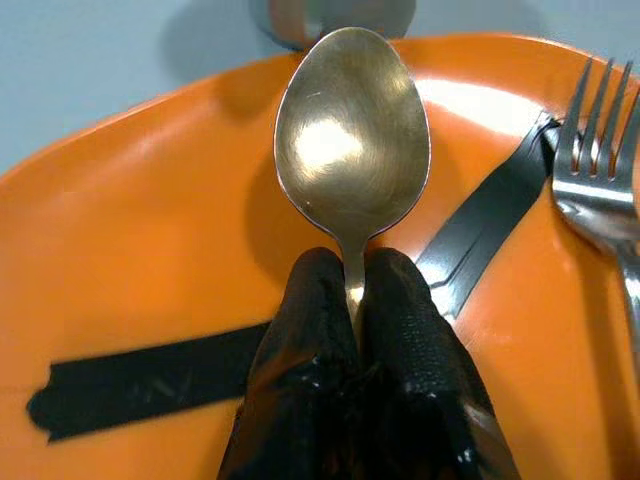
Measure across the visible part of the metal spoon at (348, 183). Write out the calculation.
Real size ≈ 3.9 cm
Endpoints: (299, 208), (429, 144)
Size in the image = √((429 − 299)² + (208 − 144)²) = 145 px
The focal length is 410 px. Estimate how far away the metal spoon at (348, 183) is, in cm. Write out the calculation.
Distance = focal length × real size / size in the image = 410 × 3.9 / 145 = 11.0 cm
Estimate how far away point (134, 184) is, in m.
0.123
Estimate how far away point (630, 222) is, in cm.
11.2
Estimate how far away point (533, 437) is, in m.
0.098
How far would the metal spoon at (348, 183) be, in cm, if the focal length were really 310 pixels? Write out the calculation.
Distance = focal length × real size / size in the image = 310 × 3.9 / 145 = 8.3 cm
